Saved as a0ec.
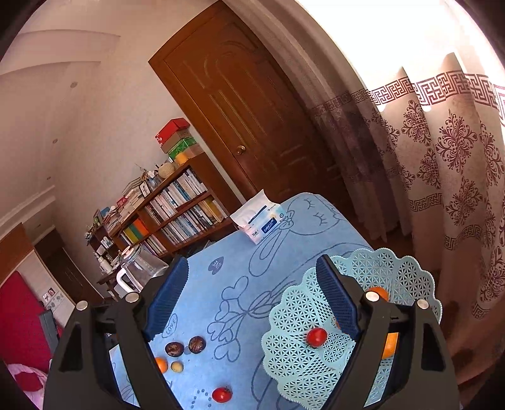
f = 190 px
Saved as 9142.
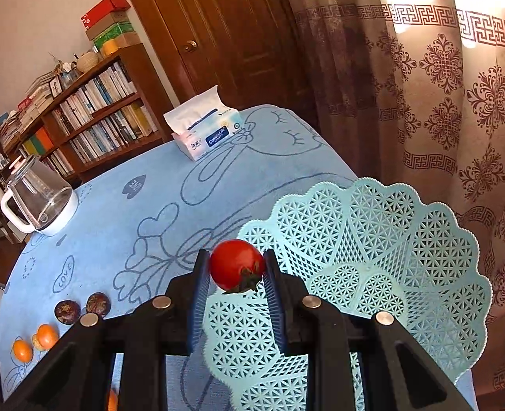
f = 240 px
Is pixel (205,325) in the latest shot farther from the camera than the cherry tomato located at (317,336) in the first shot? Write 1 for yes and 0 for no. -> 0
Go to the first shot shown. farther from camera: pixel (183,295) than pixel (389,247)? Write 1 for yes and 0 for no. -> 0
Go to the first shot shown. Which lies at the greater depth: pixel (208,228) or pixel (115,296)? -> Pixel (115,296).
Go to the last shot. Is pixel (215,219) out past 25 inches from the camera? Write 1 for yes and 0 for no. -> 0
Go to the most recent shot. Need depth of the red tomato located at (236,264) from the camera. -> About 4.5 inches.
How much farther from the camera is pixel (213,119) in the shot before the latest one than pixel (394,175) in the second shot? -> 17.0 inches.
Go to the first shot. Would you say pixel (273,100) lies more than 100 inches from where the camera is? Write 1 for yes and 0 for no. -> 0
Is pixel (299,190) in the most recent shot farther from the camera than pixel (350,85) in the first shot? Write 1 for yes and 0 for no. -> 0
